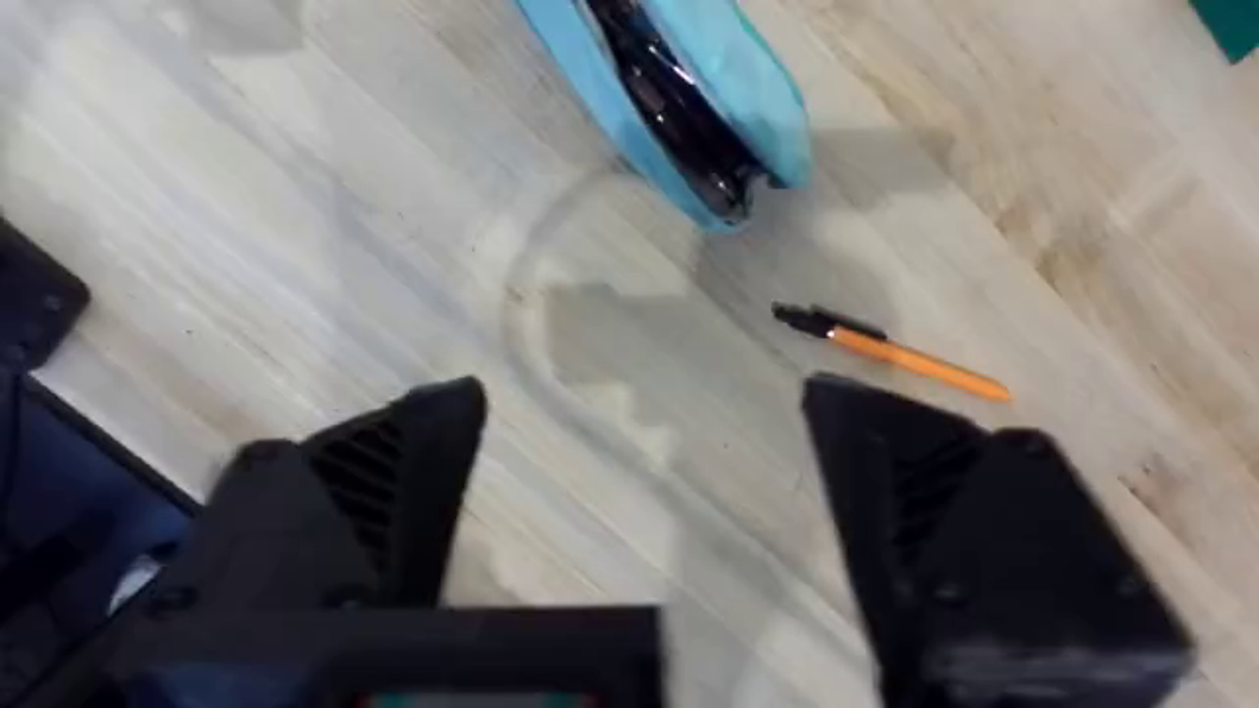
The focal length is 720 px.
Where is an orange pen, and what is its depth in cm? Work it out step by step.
Pixel: (815, 321)
Endpoints: (774, 305), (1009, 394)
Span in the image = sqrt((1009 - 774)^2 + (394 - 305)^2) = 251 px
True span: about 14.6 cm
Depth = focal length * true span / span in the image = 720 * 14.6 / 251 = 41.9 cm
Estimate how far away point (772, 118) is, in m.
0.298
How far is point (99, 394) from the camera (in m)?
0.433
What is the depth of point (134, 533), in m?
0.453
